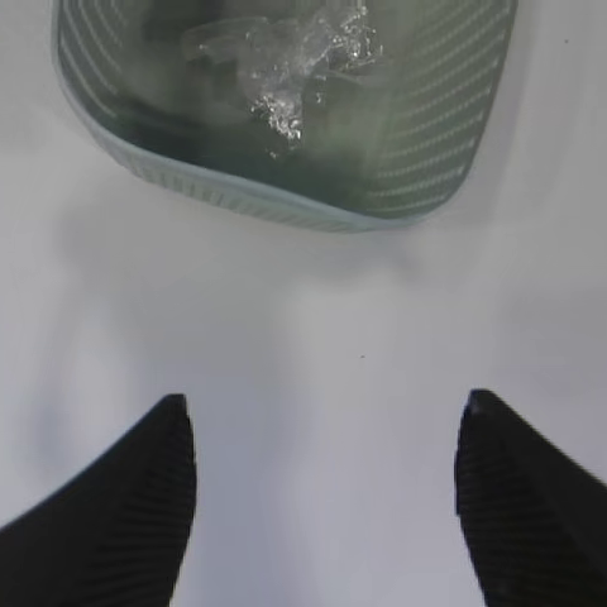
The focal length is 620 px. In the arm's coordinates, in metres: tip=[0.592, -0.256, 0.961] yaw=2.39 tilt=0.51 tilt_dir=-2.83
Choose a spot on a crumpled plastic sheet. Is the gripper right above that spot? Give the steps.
Crumpled plastic sheet: at (290, 65)
Where the gripper would land: (218, 340)
Error right in the image ≈ 0.026 m
Error up in the image ≈ 0.119 m
Image right, in the arm's axes = (cos(yaw), sin(yaw)) = (cos(2.39), sin(2.39)) = (-0.731, 0.683)
Image up, in the arm's axes = (-sin(yaw), cos(yaw)) = (-0.683, -0.731)
Move = error right · image right + error up · image up = 0.026 · (-0.731, 0.683) + 0.119 · (-0.683, -0.731) = (-0.100, -0.069) m
Goal = tip + move = (0.592, -0.256) + (-0.100, -0.069) = (0.492, -0.325) m
Distance to move = √((-0.100)² + (-0.069)²) = 0.121 m
Lined up (within 0.02 m)? 0.121 ≥ 0.02, so no
